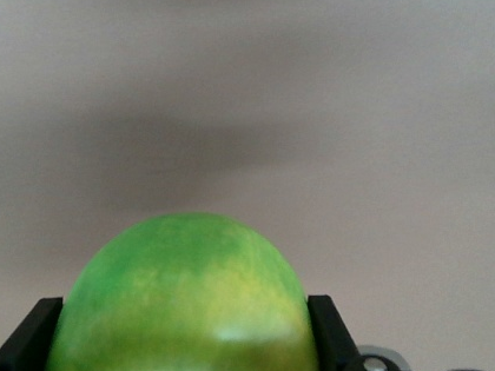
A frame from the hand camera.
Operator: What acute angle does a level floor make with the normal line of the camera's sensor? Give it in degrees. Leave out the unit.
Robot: 61
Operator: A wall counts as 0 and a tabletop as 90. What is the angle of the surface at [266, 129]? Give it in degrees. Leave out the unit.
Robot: 90
